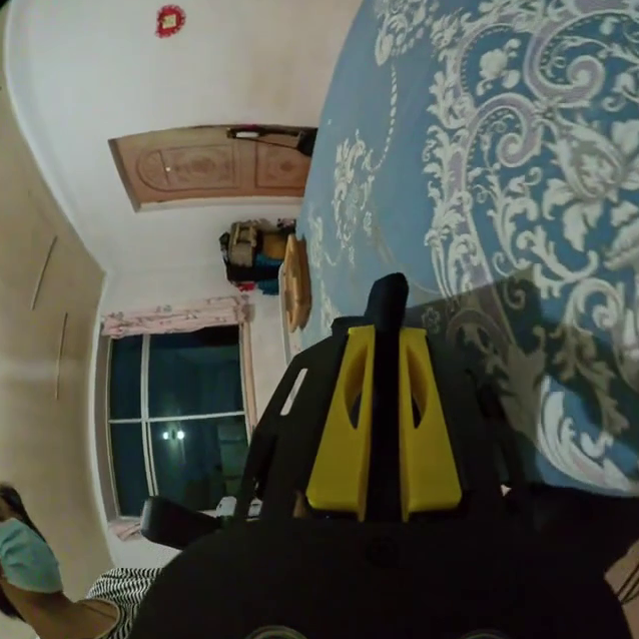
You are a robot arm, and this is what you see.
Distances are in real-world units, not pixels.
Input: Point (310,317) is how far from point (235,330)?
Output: Roughly 2.90 m
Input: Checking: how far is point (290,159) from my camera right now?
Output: Roughly 2.58 m
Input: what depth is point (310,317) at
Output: Roughly 1.12 m
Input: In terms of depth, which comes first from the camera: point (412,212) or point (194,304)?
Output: Point (412,212)
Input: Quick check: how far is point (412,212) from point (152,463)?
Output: Roughly 4.16 m
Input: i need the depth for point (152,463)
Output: Roughly 3.14 m
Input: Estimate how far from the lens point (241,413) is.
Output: Roughly 3.47 m
